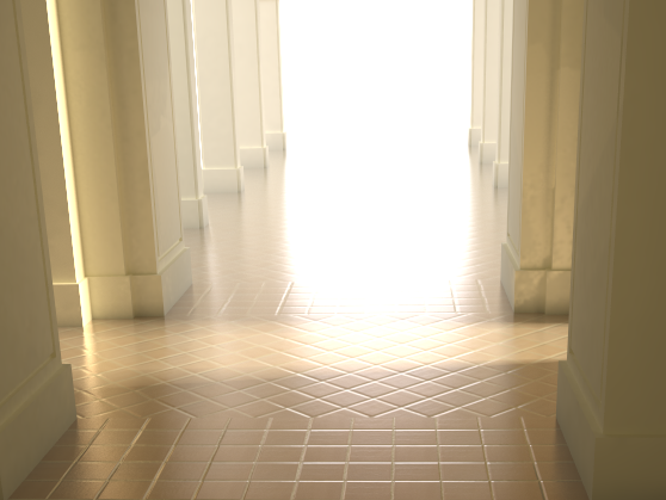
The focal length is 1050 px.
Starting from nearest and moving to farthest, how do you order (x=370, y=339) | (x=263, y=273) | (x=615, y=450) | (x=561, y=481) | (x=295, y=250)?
(x=615, y=450)
(x=561, y=481)
(x=370, y=339)
(x=263, y=273)
(x=295, y=250)

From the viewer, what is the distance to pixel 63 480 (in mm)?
6490

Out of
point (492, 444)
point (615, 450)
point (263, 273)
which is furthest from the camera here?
point (263, 273)

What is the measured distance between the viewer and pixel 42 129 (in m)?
9.94

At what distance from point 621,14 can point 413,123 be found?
1132 inches

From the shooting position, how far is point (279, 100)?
88.1 ft

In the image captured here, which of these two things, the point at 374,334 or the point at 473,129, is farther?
the point at 473,129

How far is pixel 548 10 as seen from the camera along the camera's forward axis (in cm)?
985

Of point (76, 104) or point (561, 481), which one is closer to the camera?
point (561, 481)

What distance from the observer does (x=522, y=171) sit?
1020cm

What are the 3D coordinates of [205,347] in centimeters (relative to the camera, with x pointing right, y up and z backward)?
(-115, -88, -940)

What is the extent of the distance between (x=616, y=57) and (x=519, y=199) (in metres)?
4.66

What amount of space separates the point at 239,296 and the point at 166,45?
8.90 feet

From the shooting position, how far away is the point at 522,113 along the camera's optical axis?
33.6 feet

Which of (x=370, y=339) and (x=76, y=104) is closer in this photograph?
(x=370, y=339)

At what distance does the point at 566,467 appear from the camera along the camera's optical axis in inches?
256

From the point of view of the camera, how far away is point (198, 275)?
12.5 m

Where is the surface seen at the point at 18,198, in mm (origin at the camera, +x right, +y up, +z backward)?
(-2020, 319, -6821)

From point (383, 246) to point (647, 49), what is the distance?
855 cm

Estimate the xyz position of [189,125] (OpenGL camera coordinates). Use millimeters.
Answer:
(-2078, 1759, -15490)

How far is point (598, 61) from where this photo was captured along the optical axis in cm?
628

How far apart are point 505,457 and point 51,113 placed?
18.2ft

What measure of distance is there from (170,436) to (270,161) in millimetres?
17504
